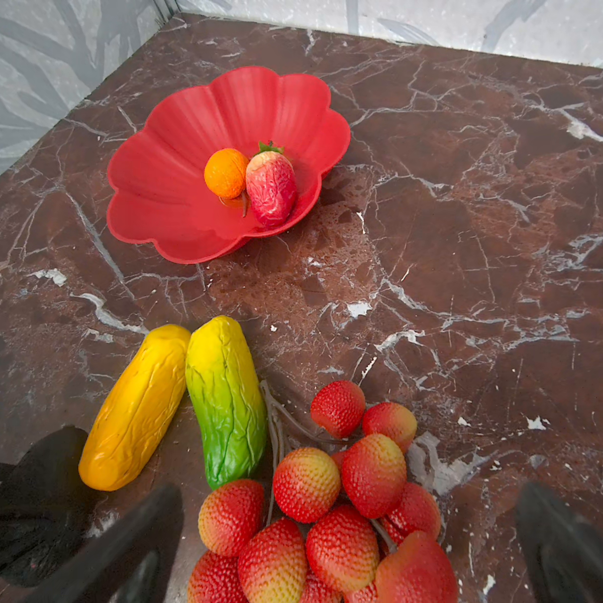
depth from camera for the little orange
In inches, please. Answer: 13.5 in.
What's the grasp width for the little orange? In inches, please. Answer: 1.6 in.
